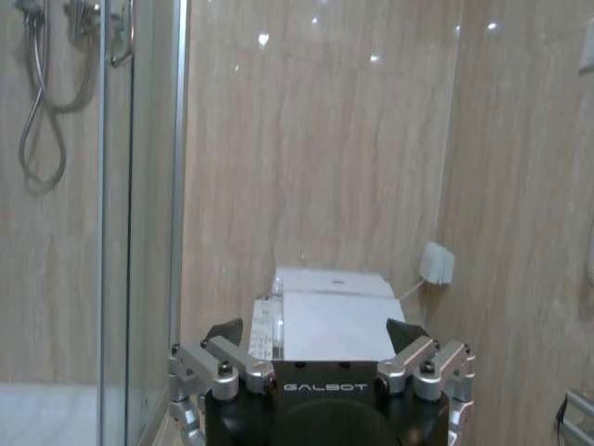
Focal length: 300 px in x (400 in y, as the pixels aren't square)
Okay, pixel x=252, y=154 versus pixel x=526, y=222: which one's closer to the camera?
pixel x=526, y=222
If I'm looking through this camera, how far away is pixel x=20, y=191 in inches? Leave out the unit.
40.6
How far back from the lens is pixel x=313, y=155 in inches? Leave out the unit.
45.9
How far away does pixel x=75, y=412 sit from the point where this was shot in inches? Leave out the unit.
42.8
Does pixel x=59, y=175 fall at a range of less than 20 in from the camera?
No.
Camera-to-pixel x=210, y=204 range in inches? Leave out the unit.
44.4
Distance from pixel x=59, y=175 to pixel x=252, y=154 in inches? Leave out the unit.
26.6
